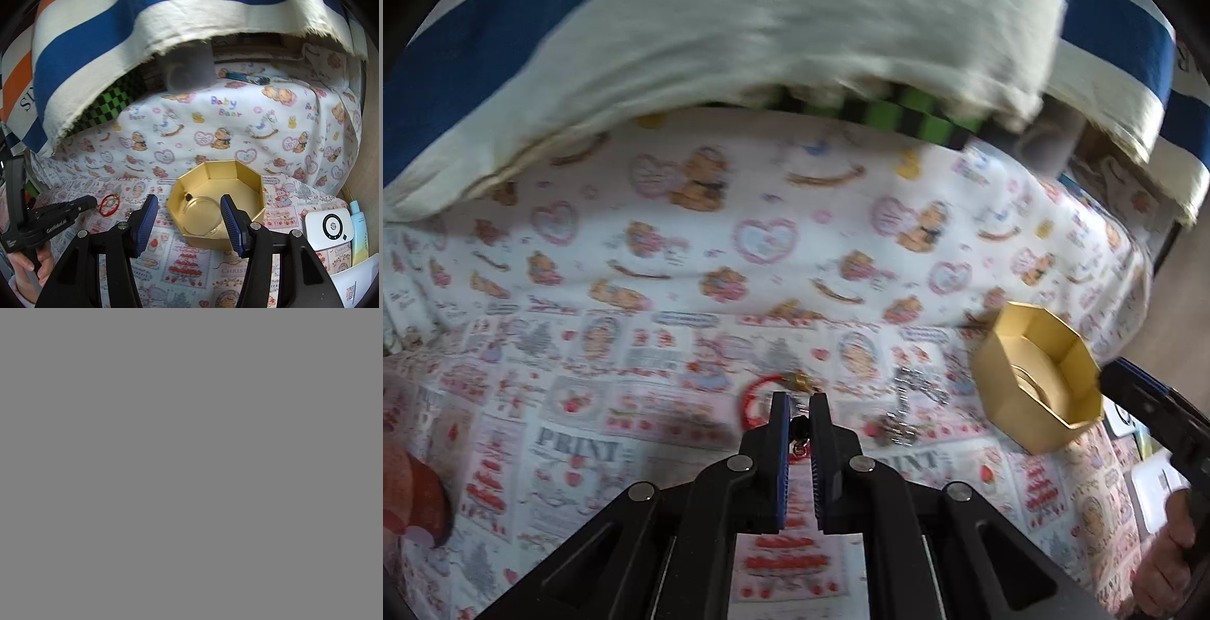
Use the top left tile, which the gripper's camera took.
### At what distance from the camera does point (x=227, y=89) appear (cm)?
~15.9 cm

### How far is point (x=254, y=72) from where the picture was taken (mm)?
~206 mm

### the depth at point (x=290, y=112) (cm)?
~14.7 cm

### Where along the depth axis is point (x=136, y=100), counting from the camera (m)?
~0.219 m

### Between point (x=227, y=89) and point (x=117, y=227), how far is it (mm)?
~176 mm

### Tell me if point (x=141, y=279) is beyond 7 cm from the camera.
yes

